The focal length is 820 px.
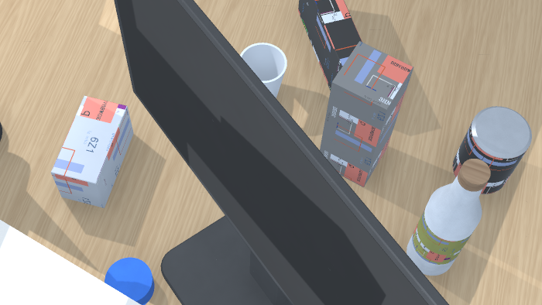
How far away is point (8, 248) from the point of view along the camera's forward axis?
1.970ft

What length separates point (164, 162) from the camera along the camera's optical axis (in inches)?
43.29

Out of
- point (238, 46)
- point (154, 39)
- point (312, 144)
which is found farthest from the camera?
point (238, 46)

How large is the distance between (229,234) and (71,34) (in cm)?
39.8

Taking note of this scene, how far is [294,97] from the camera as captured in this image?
1155 millimetres

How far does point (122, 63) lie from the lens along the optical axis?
1173mm

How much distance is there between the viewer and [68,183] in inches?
40.19

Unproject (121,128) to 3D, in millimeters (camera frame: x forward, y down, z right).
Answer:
(1052, -31, -194)

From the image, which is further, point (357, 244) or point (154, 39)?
point (154, 39)

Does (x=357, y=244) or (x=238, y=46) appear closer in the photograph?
(x=357, y=244)

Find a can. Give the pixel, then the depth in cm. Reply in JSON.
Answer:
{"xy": [495, 144], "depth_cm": 100.4}

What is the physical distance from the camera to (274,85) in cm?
109.5

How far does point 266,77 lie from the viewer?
115.9cm

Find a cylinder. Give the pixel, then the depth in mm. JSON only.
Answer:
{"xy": [132, 279], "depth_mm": 992}

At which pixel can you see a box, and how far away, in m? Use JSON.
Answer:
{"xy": [363, 111], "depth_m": 0.945}

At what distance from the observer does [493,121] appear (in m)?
1.019

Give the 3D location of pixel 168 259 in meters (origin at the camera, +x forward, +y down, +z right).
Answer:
(1.024, 0.135, -0.129)

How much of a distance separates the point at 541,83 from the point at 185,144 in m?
0.561

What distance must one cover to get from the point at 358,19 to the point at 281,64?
18.1 cm

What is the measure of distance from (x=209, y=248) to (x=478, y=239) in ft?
1.134
